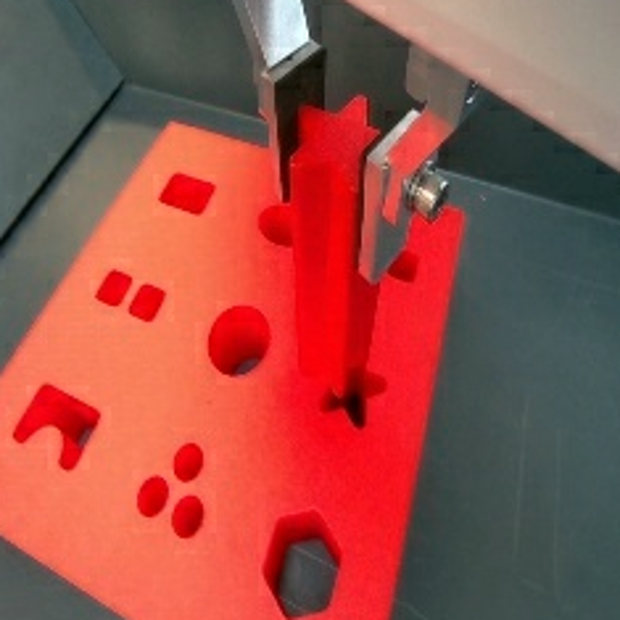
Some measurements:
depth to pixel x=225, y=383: 225 mm.
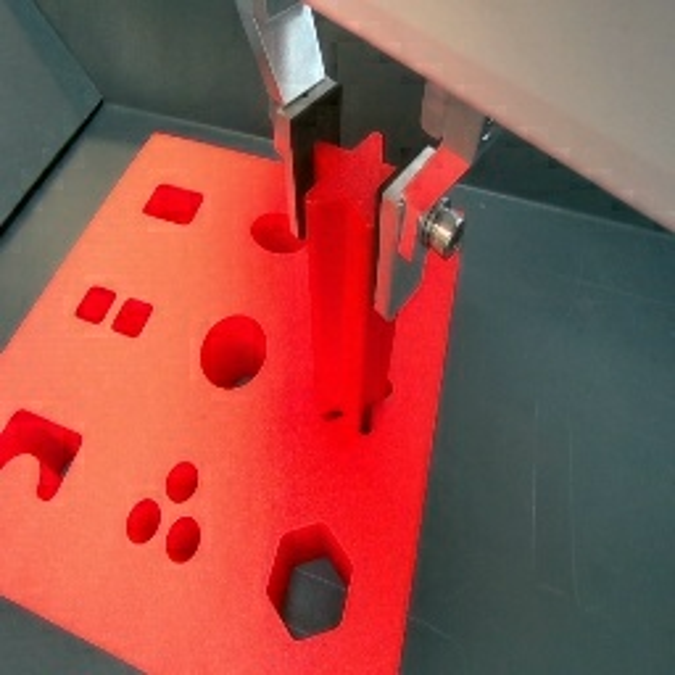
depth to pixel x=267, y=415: 203 mm.
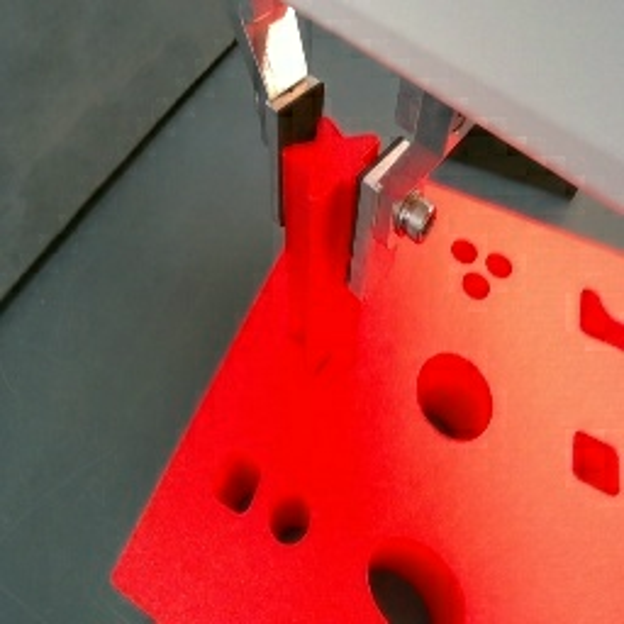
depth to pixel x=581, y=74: 60 mm.
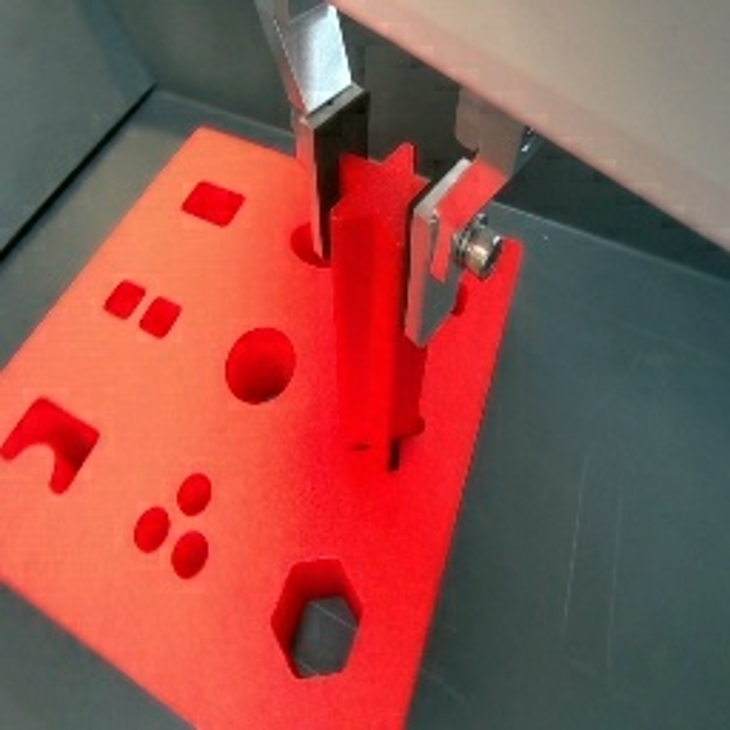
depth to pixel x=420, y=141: 346 mm.
